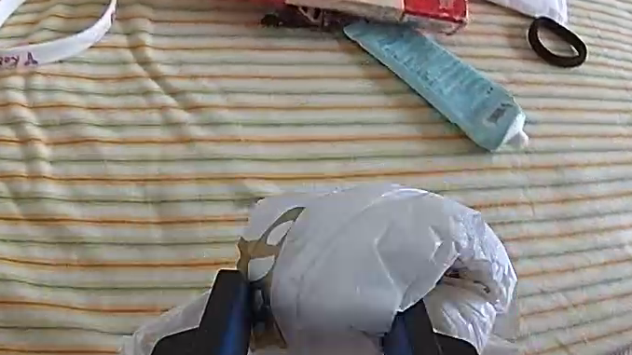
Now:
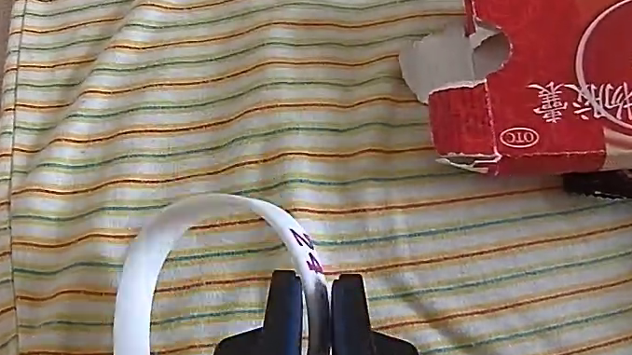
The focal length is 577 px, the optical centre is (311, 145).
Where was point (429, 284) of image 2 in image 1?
[159, 58]
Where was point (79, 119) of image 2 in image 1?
out of view
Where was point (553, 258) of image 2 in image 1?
[244, 56]
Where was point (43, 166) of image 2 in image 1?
out of view
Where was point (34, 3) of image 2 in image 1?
out of view
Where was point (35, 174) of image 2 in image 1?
out of view
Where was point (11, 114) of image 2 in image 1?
out of view
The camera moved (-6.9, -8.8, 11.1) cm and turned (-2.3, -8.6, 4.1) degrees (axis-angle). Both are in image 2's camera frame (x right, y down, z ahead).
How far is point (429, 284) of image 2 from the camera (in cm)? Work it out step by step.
In image 1: (159, 58)
Lens distortion: small
Without the rotation = (159, 58) rotated by (2.3, 8.6, -4.1) degrees = (242, 45)
Parallax in y = 45 - 284 = -239 px
Pixels from centre = 45 - 145 = -100 px
Depth = (focal length * move down - pixels from centre * move ahead) / parallax = (577 * (-8.8) - (-100) * 11.1) / (-239) = (-5077.6 - (-1110)) / (-239) = -3967.6 / (-239) = 16.6 cm
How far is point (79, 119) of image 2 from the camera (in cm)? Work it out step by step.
In image 1: out of view, so can't triangulate
Depth ~ 18.4 cm
